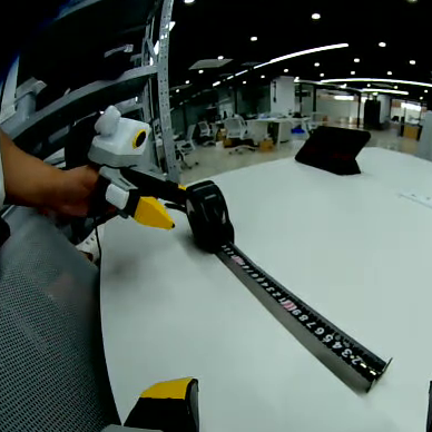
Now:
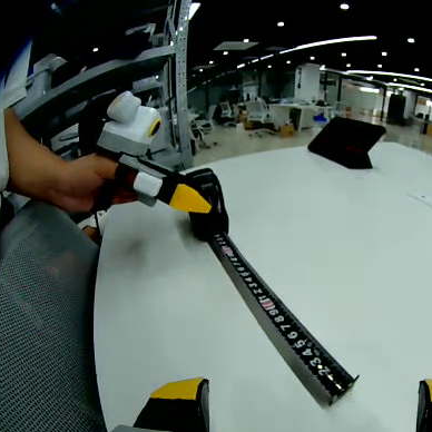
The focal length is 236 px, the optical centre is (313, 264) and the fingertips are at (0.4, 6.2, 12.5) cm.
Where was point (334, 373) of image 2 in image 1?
[366, 361]
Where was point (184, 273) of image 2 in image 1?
[192, 282]
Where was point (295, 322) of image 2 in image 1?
[320, 318]
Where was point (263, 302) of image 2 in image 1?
[284, 303]
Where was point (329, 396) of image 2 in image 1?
[365, 383]
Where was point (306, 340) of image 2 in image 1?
[334, 333]
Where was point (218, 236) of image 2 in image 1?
[225, 247]
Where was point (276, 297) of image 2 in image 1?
[296, 298]
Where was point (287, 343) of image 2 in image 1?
[317, 339]
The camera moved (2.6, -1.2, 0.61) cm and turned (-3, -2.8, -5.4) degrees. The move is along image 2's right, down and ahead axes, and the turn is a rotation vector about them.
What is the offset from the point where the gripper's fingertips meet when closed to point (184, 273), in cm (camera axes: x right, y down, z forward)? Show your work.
Match in image 1: (192, 282)
Lens distortion: too large to triangulate
Estimated depth ≈ 24.1 cm
Right of the camera ≈ -14.7 cm
Down from the camera ≈ 1.0 cm
Offset = (right, down, depth) - fingertips = (-14.7, 1.0, 24.1) - (0.4, 6.2, 12.5) = (-15.1, -5.2, 11.6) cm
Between the fingers? no
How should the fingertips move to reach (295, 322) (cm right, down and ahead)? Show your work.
Match in image 1: (320, 318)
Lens distortion: small
Corrected for the turn = (320, 318) rotated by (3, 2.8, 5.4) degrees = (327, 306)
Parallax in x = 327 - 295 = 32 px
Pixels from centre = 327 - 313 = 14 px
Depth = (focal length * move right - pixels from centre * move ahead) / parallax = (236 * 2.6 - 14 * 0.61) / 32 = (613.6 - 8.54) / 32 = 605.06 / 32 = 18.9 cm
Right of the camera = (x - centre x) * depth / focal length = (295 - 313) * 18.9 / 236 = -1.4 cm
Down from the camera = (y - centre y) * depth / focal length = (322 - 264) * 18.9 / 236 = 4.6 cm
Offset = (right, down, depth) - fingertips = (-1.4, 4.6, 18.9) - (0.4, 6.2, 12.5) = (-1.8, -1.6, 6.4) cm
Between the fingers? no
